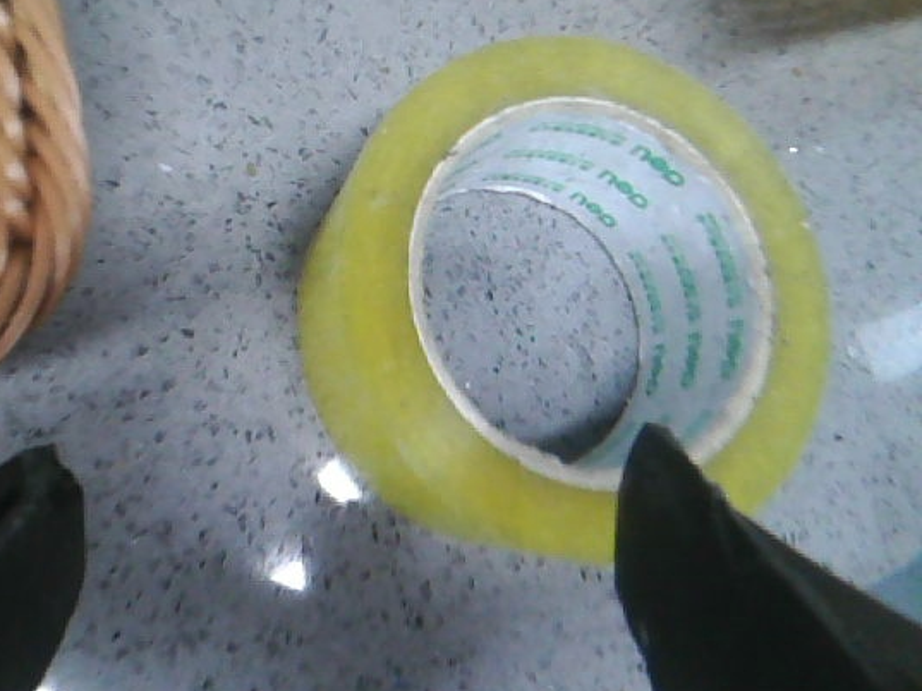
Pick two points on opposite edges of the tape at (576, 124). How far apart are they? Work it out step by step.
Real size ≈ 10.9 cm
Opposite edges: (525, 549), (611, 44)
Size in the image = √((611 - 525)² + (549 - 44)²) = 512 px
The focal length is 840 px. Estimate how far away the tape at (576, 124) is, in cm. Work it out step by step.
Depth = focal length · real size / size in the image = 840 · 10.9 / 512 = 17.9 cm
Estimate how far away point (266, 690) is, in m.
0.185
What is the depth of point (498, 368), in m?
0.215
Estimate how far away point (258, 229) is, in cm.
20.7
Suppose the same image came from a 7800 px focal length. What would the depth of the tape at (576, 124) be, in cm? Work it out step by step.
Depth = focal length · real size / size in the image = 7800 · 10.9 / 512 = 166.1 cm
